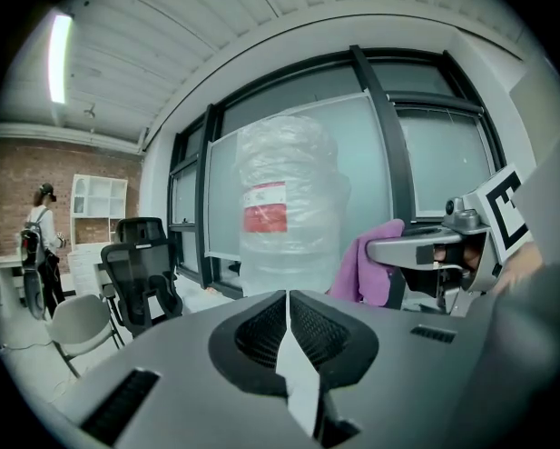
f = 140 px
pixel 260,329 vs the cloth closest	pixel 260,329
